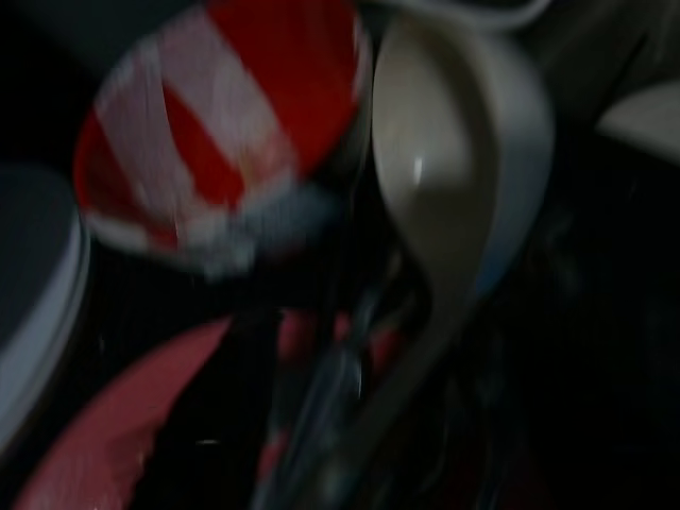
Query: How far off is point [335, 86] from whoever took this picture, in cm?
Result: ~20.3 centimeters
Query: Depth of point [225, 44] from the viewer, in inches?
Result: ~8.3 inches
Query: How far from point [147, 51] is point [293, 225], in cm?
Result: ~12.3 centimeters
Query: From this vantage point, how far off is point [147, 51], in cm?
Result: ~19.9 centimeters
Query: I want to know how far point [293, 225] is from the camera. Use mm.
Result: ~148 millimeters
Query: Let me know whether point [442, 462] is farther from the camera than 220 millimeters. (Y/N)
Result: N
